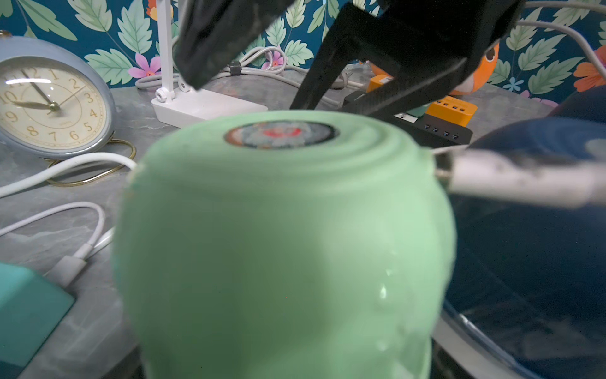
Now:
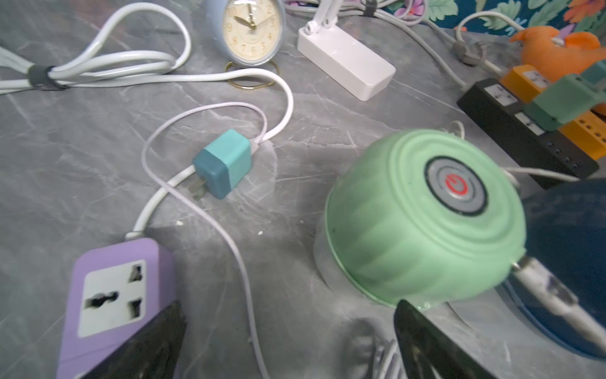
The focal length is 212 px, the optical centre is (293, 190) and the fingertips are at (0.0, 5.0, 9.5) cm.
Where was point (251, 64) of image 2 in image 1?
[75, 152]
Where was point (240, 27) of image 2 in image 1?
[32, 112]
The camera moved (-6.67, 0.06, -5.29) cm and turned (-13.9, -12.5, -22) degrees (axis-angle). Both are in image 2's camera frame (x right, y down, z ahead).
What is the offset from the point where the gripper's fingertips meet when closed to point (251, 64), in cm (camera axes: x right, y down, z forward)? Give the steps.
Same point in image 1: (75, 152)
Lens distortion: small
With the camera's turn undone = (75, 152) rotated by (13.9, 12.5, 22) degrees = (171, 39)
Shift in x = 171 - 251 = -80 px
Pixels from centre = 171 - 293 = -122 px
Depth = (focal length × move right - pixels from centre × move ahead) / shift = (212 × (-6.67) - (-122) × (-5.29)) / (-80) = (-1414.04 - 645.38) / (-80) = -2059.42 / (-80) = 25.7 cm
Right of the camera ≈ -5.0 cm
Down from the camera ≈ -14.3 cm
From the fingertips = (right, down, depth) - fingertips = (-5.0, -14.3, 25.7) - (0.0, 5.0, 9.5) = (-5.0, -19.3, 16.2) cm
Between the fingers? no
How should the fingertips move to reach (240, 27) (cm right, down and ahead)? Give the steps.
Same point in image 1: (32, 112)
Lens distortion: small
With the camera's turn undone = (32, 112) rotated by (13.9, 12.5, 22) degrees = (145, -14)
Shift in x = 145 - 240 = -95 px
Pixels from centre = 145 - 293 = -148 px
Depth = (focal length × move right - pixels from centre × move ahead) / shift = (212 × (-6.67) - (-148) × (-5.29)) / (-95) = (-1414.04 - 782.92) / (-95) = -2196.96 / (-95) = 23.1 cm
Right of the camera ≈ -5.8 cm
Down from the camera ≈ -16.7 cm
From the fingertips = (right, down, depth) - fingertips = (-5.8, -16.7, 23.1) - (0.0, 5.0, 9.5) = (-5.8, -21.7, 13.6) cm
Between the fingers? no
